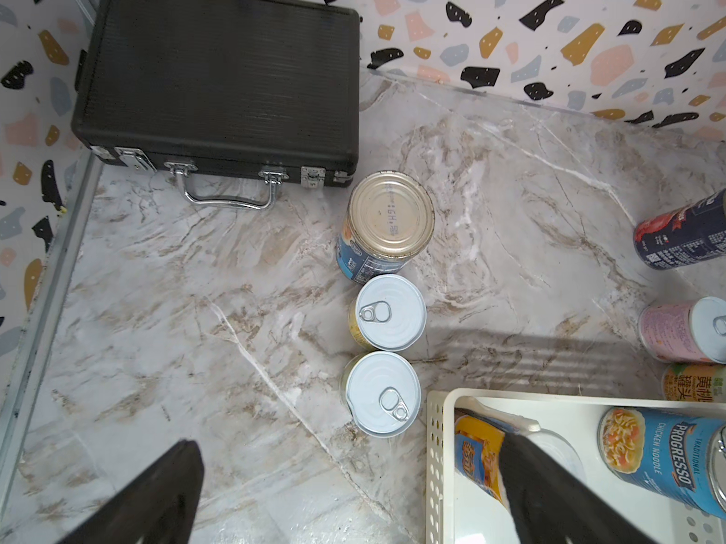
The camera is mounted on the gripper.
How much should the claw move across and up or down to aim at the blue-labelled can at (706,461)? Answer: 321 mm right / 177 mm down
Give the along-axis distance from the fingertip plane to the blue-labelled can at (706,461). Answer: Approx. 118 mm
